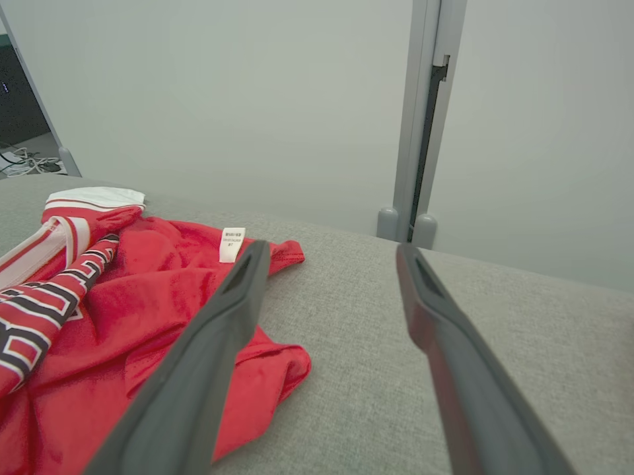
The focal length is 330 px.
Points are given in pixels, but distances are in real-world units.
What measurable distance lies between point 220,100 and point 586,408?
0.666 m

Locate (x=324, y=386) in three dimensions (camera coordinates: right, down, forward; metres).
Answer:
(0.004, 0.088, 0.189)

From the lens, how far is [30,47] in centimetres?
77.4

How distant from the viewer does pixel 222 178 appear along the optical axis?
731mm

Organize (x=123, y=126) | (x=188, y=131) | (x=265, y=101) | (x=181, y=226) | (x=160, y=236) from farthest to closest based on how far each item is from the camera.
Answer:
(x=123, y=126)
(x=188, y=131)
(x=265, y=101)
(x=181, y=226)
(x=160, y=236)

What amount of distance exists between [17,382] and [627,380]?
0.347m

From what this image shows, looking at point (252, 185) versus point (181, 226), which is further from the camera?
point (252, 185)

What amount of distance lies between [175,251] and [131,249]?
0.107 ft

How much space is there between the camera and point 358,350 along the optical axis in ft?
0.685

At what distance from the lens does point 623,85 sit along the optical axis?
1.154 ft

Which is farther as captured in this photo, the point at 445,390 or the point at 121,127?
the point at 121,127

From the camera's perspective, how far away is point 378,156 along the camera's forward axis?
0.542 metres

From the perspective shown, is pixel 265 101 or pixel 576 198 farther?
pixel 265 101

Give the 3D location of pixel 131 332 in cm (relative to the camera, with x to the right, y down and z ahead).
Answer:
(-10.8, 5.5, 19.1)

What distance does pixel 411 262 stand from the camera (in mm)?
95

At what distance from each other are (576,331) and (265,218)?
12.12 inches

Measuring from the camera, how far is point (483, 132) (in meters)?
0.452

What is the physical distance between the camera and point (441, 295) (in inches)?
3.22

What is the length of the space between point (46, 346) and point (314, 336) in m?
0.154

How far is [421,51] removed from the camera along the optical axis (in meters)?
0.434

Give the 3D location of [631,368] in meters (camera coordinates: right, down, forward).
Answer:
(0.203, 0.085, 0.190)

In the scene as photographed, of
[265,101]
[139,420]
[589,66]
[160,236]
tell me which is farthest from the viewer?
[265,101]

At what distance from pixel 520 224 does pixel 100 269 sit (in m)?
0.550
